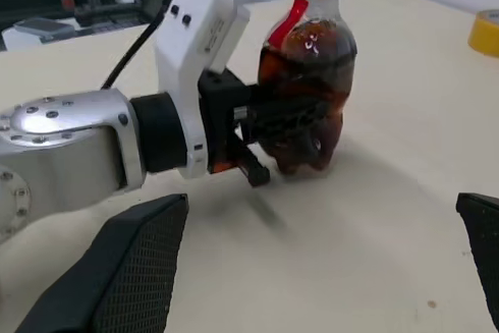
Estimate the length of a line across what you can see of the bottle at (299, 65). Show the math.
Physical size ≈ 6.4 cm
Edges: (260, 60), (352, 73)
Size in pixels = √((352 − 260)² + (73 − 60)²) = 93 px
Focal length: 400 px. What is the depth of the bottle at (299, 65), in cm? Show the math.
Distance from the camera = focal length × physical size / size in pixels = 400 × 6.4 / 93 = 27.5 cm
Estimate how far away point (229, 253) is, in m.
0.25
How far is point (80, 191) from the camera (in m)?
0.20
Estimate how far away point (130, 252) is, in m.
0.07
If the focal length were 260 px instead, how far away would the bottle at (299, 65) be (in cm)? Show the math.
Distance from the camera = focal length × physical size / size in pixels = 260 × 6.4 / 93 = 17.9 cm
